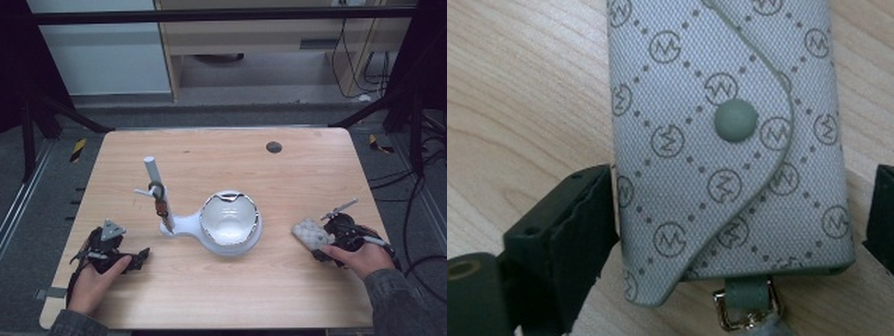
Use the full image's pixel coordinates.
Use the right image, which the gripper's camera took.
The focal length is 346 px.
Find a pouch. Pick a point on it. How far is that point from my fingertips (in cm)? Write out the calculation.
Where the fingertips would meet: pixel (740, 181), depth ≈ 11.2 cm
Pouch: pixel (726, 121), depth ≈ 8.4 cm
Forward = object depth − fingertip depth = 8.4 − 11.2 = -2.8 cm
Right of the fingertips ≈ -0.5 cm
Down from the fingertips ≈ -1.6 cm
Straight-line distance = √(forward² + right² + down²) = √((-2.8)² + (-0.5)² + (-1.6)²) = 3.3 cm
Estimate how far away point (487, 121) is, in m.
0.11
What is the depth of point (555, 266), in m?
0.06
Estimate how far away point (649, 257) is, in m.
0.09
